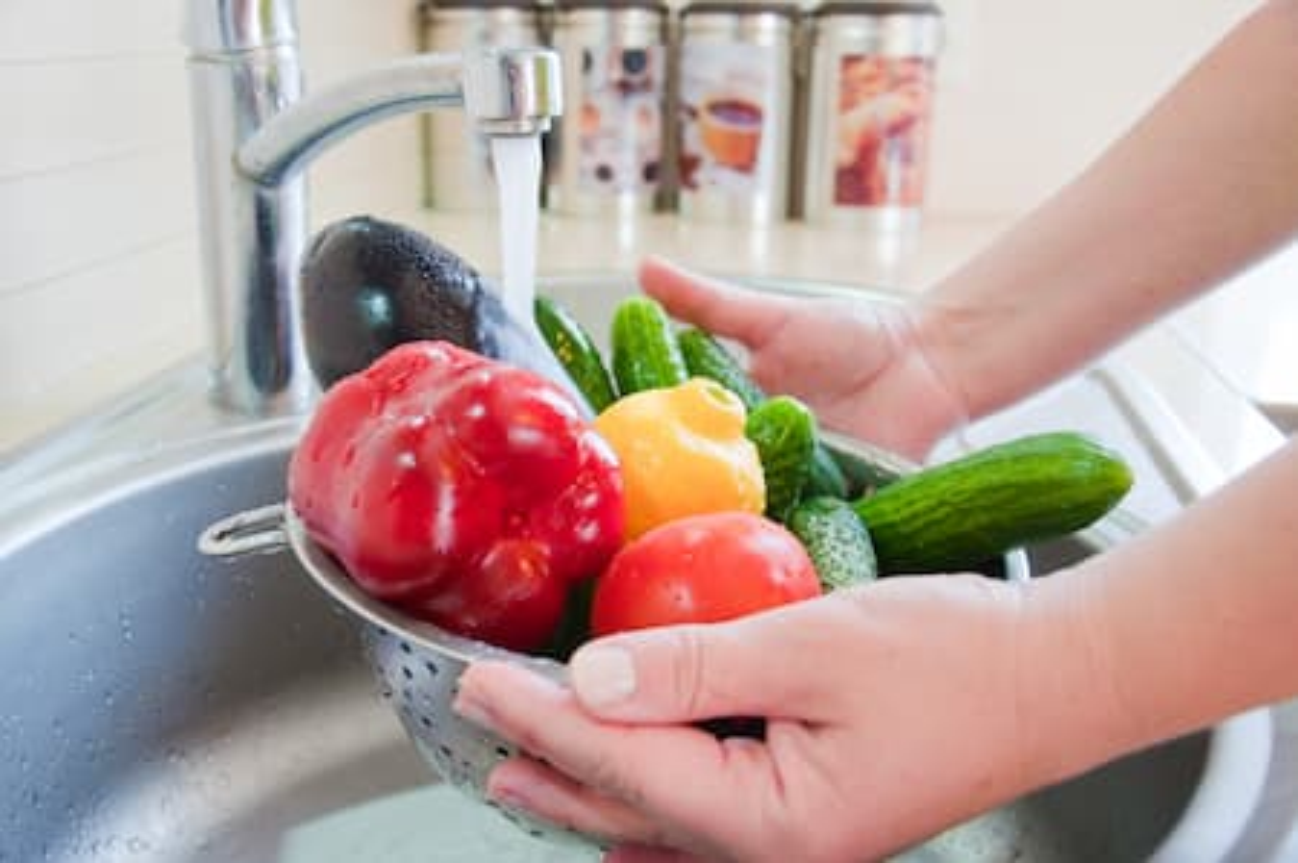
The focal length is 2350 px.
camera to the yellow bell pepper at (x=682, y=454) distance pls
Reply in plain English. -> In camera coordinates, the yellow bell pepper at (x=682, y=454) has a depth of 0.83 meters.
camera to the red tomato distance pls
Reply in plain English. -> In camera coordinates, the red tomato has a depth of 0.76 meters.
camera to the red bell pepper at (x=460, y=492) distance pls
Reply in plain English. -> In camera coordinates, the red bell pepper at (x=460, y=492) has a depth of 0.75 meters.
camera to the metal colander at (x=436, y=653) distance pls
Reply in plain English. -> In camera coordinates, the metal colander at (x=436, y=653) has a depth of 0.73 meters.
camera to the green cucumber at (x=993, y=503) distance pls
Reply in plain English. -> In camera coordinates, the green cucumber at (x=993, y=503) has a depth of 0.85 meters.
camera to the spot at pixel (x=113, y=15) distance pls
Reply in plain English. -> In camera coordinates, the spot at pixel (x=113, y=15) has a depth of 1.09 meters.
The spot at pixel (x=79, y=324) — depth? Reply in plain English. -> The spot at pixel (x=79, y=324) is at a depth of 1.08 meters.
